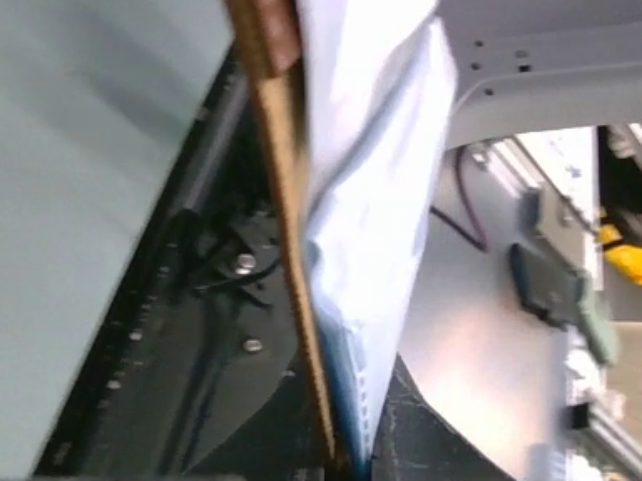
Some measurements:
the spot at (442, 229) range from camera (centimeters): 70.9
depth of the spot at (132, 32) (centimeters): 50.3
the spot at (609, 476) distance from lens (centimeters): 79.2
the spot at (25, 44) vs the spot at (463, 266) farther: spot at (463, 266)
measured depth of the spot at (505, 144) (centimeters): 88.5
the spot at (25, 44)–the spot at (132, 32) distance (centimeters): 8.4
